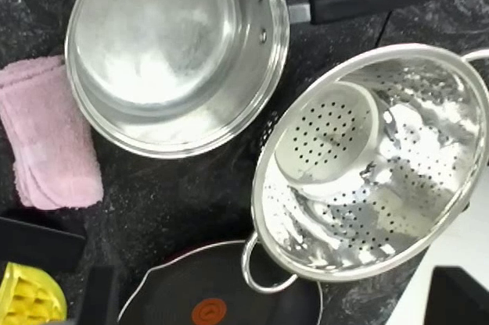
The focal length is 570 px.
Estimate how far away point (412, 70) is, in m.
0.52
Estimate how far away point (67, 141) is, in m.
0.53
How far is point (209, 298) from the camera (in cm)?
71.3
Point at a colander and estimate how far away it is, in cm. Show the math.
Location: (428, 151)
Opposite edges: (318, 281), (425, 45)
Size in pixels = √((425 − 318)² + (281 − 45)²) = 259 px
Actual size ≈ 24.2 cm
Distance from the camera = focal length × actual size / size in pixels = 570 × 24.2 / 259 = 53.3 cm
